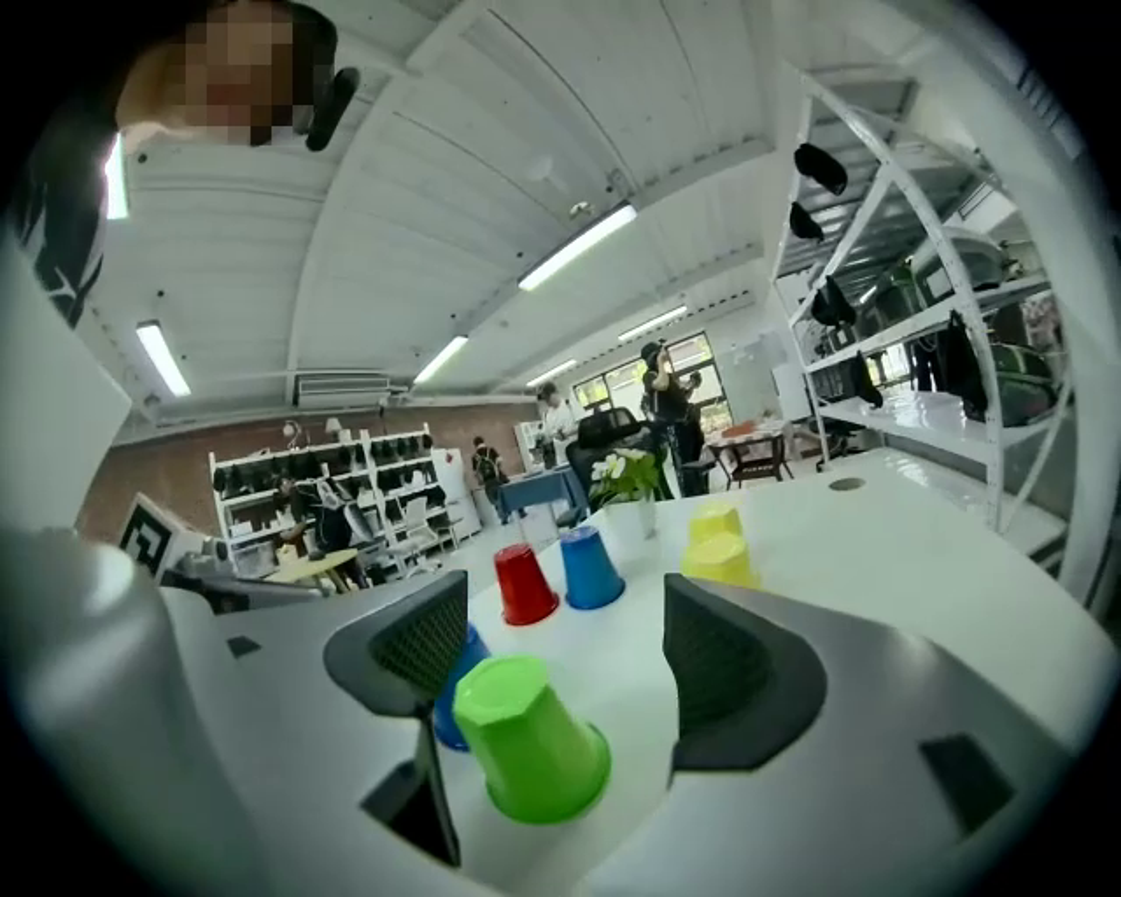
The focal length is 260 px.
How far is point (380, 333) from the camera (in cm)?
263.7
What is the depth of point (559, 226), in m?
1.999
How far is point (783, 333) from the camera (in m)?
3.533
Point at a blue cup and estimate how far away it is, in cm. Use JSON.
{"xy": [589, 572], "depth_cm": 26.5}
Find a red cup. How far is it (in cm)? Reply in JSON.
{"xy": [528, 596], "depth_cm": 27.0}
